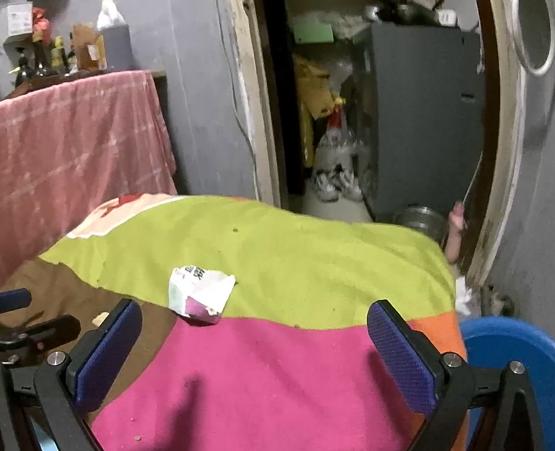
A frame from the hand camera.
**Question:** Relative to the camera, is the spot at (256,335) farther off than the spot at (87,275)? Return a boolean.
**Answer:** false

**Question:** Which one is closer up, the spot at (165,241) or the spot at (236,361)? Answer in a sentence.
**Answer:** Between the spot at (165,241) and the spot at (236,361), the one that comes first in depth is the spot at (236,361).

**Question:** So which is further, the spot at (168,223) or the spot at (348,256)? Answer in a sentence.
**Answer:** Seen from the camera, of the spot at (168,223) and the spot at (348,256) the further one is the spot at (168,223).

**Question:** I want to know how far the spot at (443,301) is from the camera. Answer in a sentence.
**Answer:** From where the picture was taken, the spot at (443,301) is about 13.6 cm away.

